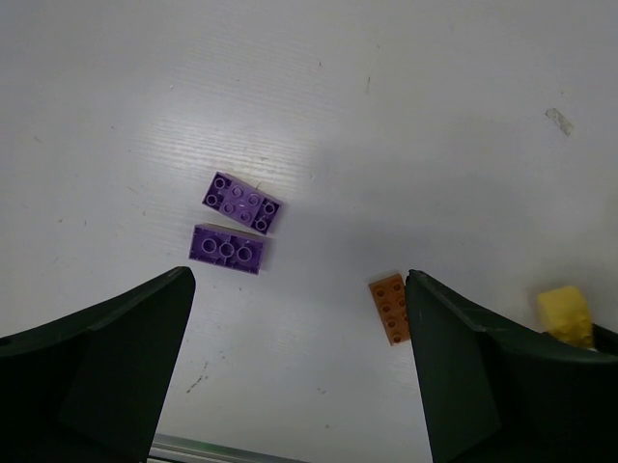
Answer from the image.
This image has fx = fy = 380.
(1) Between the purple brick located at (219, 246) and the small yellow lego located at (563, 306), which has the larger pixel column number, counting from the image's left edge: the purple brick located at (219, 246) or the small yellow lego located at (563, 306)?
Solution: The small yellow lego.
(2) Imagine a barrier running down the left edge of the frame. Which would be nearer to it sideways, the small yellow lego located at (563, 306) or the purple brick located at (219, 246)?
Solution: The purple brick.
